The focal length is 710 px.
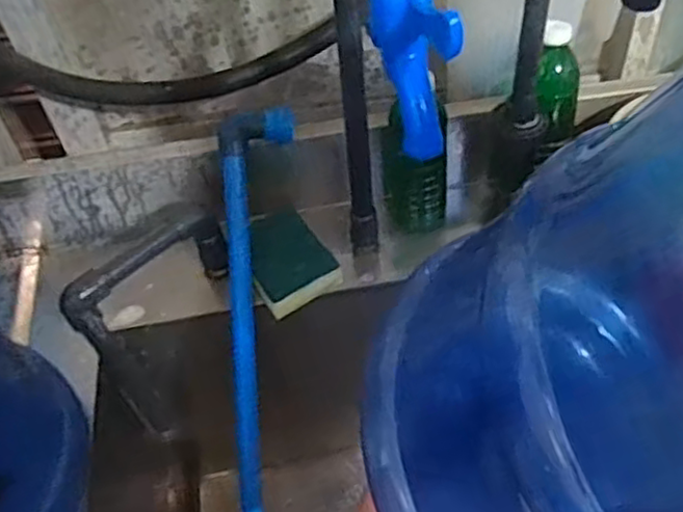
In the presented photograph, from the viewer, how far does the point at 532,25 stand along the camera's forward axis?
1.835ft

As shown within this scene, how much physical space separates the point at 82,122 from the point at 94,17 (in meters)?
0.13

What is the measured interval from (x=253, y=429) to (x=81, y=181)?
0.29 meters

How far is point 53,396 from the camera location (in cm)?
57.0

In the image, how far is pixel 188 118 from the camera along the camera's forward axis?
86.1 centimetres

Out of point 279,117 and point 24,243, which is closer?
point 279,117

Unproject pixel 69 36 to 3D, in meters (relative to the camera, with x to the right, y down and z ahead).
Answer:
(-0.271, -0.223, 0.773)

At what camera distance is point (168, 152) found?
71.5 centimetres

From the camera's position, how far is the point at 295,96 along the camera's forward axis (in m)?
0.86

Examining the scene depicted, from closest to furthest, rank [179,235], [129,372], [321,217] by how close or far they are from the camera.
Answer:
[179,235]
[129,372]
[321,217]

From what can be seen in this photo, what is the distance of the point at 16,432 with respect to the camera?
50.2cm

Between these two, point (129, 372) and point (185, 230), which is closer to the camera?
point (185, 230)

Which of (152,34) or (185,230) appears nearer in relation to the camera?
(185,230)

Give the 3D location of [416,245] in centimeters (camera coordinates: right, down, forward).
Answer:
(8.3, -1.1, 76.7)

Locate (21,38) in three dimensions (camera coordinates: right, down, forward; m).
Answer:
(-0.309, -0.213, 0.754)

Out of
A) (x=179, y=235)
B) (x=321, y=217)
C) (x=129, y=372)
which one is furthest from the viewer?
(x=321, y=217)

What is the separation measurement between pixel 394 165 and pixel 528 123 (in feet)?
0.48

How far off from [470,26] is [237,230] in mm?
300

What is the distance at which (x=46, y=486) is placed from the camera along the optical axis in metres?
0.53

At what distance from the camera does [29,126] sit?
110.2 centimetres

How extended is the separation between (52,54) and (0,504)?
0.47 m

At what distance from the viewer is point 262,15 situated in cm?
77.6

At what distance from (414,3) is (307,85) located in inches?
21.68
